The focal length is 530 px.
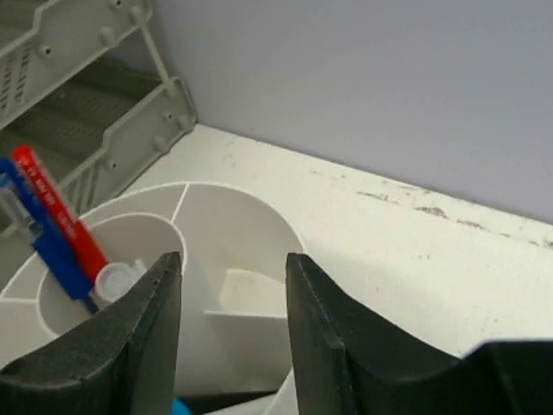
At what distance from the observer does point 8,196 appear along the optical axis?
0.622 ft

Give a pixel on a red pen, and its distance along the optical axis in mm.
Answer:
(61, 212), 199 mm

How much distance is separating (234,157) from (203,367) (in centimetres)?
23.9

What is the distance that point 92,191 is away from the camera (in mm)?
398

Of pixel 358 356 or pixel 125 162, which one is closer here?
pixel 358 356

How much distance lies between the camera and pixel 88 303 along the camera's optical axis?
0.213 metres

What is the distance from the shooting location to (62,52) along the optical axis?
34.6cm

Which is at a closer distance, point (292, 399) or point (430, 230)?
point (292, 399)

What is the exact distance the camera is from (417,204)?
346 millimetres

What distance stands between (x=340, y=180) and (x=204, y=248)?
138 mm

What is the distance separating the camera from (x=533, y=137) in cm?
28.4

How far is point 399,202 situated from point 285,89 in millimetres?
110

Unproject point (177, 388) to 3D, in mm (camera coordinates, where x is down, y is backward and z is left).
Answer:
(67, -196, 37)

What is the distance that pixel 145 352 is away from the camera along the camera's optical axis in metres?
0.091

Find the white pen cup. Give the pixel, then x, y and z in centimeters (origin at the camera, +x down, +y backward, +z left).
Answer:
(204, 192), at (-0.7, -25.8, 3.5)

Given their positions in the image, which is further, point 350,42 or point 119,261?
point 350,42

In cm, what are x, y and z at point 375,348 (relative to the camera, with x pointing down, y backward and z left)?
(2.1, -8.3, -1.5)

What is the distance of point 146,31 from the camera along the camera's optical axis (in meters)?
0.390

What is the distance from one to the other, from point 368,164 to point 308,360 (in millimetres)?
280
